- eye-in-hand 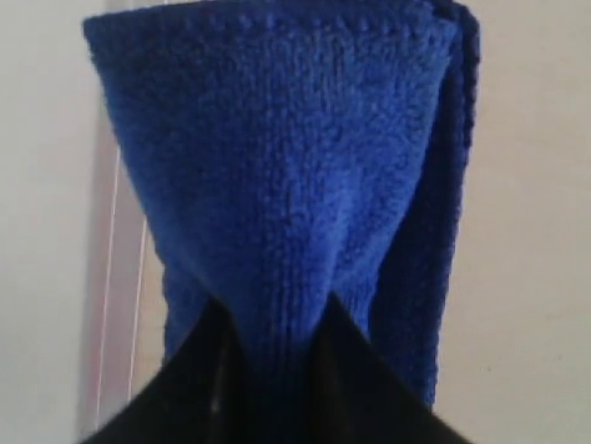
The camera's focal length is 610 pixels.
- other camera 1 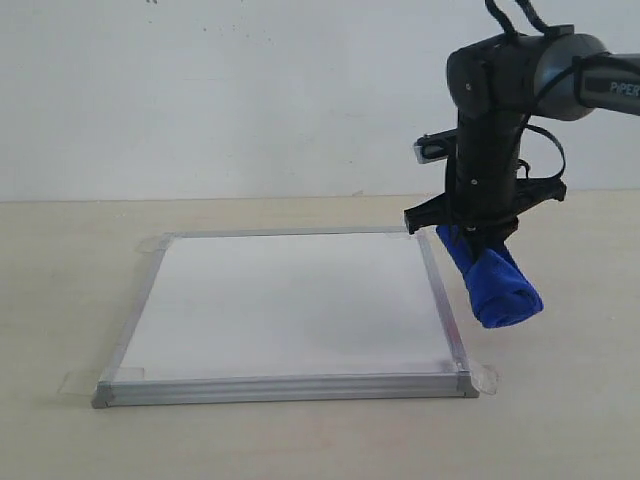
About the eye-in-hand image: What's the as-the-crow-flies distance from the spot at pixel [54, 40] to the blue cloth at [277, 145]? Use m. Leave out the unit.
0.108
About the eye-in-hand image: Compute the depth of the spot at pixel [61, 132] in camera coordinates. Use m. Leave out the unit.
0.180
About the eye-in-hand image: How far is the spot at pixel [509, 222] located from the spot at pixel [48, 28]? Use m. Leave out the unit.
0.164
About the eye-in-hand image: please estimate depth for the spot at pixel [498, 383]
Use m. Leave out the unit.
0.240
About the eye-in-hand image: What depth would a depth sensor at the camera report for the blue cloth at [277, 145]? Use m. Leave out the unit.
0.096
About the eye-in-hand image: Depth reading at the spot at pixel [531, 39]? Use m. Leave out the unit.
0.202
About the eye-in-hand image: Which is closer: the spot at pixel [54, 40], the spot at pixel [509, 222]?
spot at pixel [54, 40]
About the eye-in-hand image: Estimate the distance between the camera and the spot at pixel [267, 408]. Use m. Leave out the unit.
0.098
